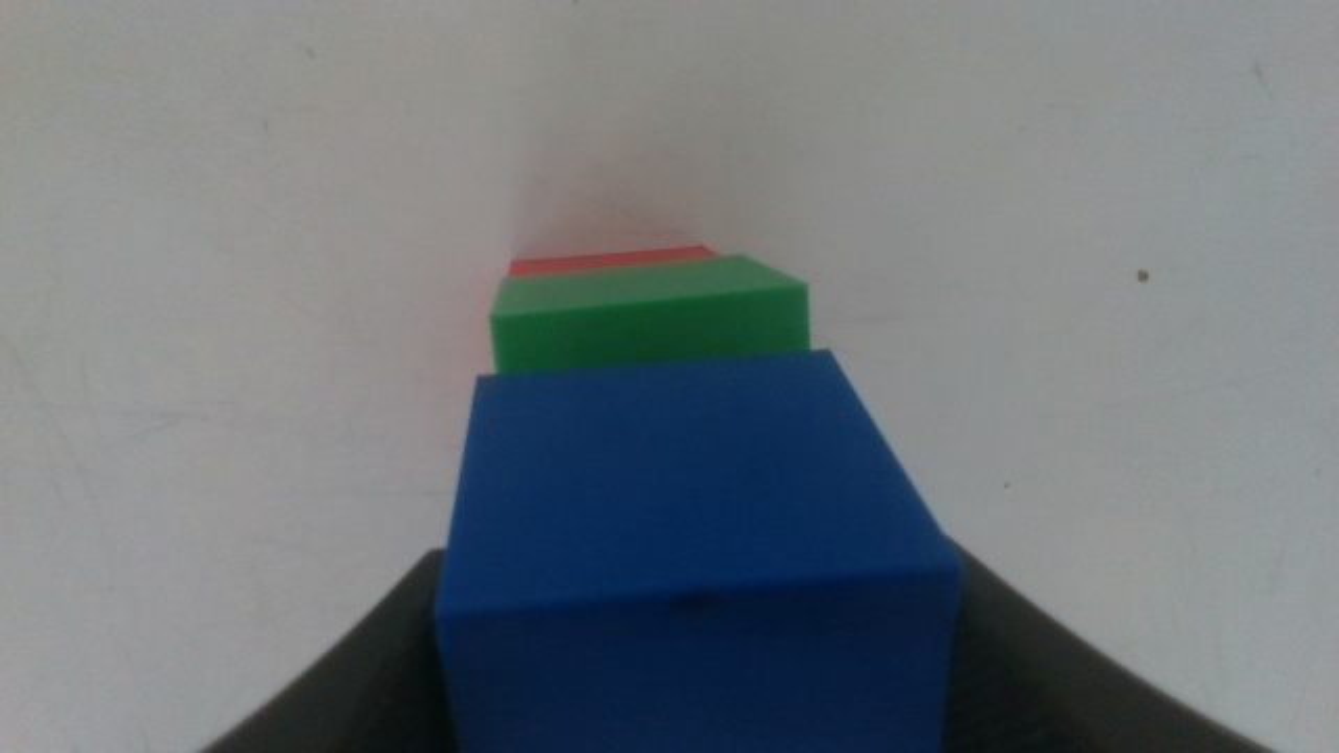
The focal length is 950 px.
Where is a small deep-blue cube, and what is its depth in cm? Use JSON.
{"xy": [699, 592], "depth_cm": 9.9}
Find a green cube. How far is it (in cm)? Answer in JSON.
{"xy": [718, 306], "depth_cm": 18.1}
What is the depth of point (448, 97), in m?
0.227
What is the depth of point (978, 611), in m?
0.096
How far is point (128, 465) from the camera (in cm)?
23.3
